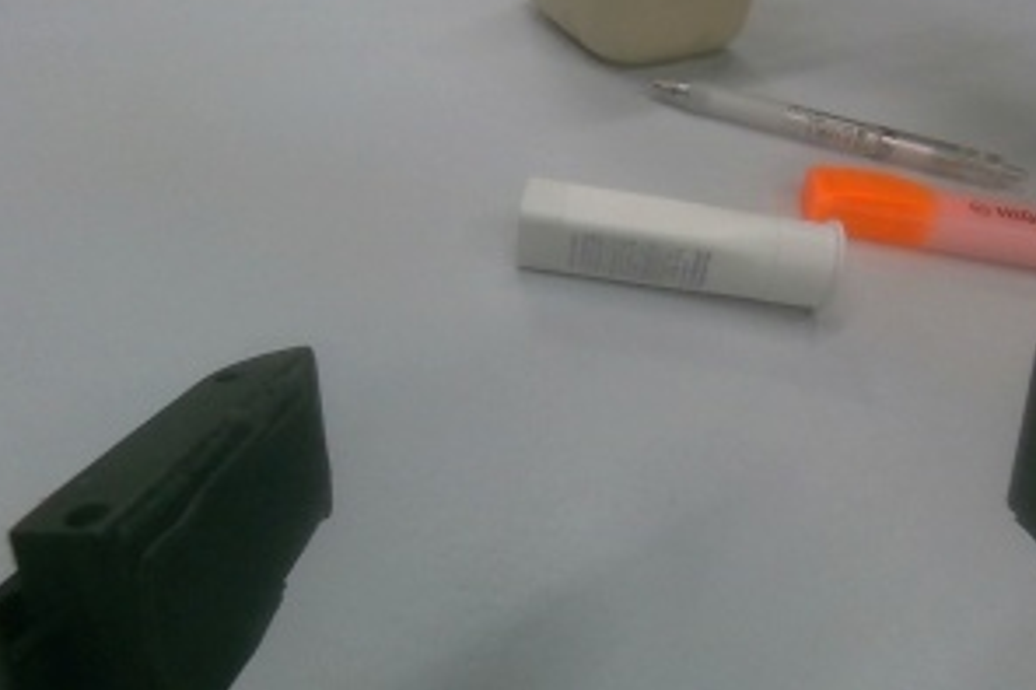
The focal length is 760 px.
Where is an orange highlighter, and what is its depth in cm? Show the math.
Pixel: (890, 211)
Opposite edges: (971, 259), (982, 197)
Span in the image = sqrt((982 - 971)^2 + (259 - 197)^2) = 63 px
Physical span ≈ 2.1 cm
Depth = focal length * physical span / span in the image = 760 * 2.1 / 63 = 25.3 cm
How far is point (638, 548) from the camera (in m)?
0.160
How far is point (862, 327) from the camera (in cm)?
22.1
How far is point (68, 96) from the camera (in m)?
0.239
